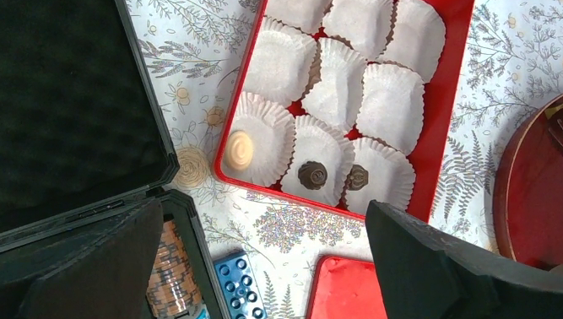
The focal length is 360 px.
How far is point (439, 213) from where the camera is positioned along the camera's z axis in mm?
408

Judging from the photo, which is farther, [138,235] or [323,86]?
[323,86]

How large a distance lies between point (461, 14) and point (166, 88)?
1.002ft

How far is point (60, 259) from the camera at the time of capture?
8.2 centimetres

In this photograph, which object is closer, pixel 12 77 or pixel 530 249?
pixel 12 77

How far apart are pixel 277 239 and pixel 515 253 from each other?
285mm

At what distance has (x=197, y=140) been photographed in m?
0.348

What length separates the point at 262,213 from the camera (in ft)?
1.175

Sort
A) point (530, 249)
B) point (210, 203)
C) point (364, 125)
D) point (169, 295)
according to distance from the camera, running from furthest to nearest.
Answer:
point (530, 249), point (364, 125), point (210, 203), point (169, 295)

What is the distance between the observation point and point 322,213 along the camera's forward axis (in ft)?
1.226

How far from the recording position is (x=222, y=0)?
0.364m

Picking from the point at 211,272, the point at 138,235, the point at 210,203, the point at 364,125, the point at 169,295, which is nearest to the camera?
the point at 138,235

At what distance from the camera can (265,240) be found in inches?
14.06

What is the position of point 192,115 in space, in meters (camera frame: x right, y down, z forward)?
(-0.086, -0.043, 0.349)

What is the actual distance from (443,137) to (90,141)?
305mm

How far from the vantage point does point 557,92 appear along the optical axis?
0.462 meters

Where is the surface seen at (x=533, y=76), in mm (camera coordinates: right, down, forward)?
(309, -102, 454)

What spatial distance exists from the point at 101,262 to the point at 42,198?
22.0 cm

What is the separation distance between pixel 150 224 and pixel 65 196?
0.602ft

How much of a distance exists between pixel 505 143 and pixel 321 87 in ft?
0.803

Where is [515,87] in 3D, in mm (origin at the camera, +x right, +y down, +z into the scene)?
(283, -87, 446)

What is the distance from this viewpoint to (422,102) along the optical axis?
38.1 cm

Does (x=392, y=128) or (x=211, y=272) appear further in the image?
(x=392, y=128)
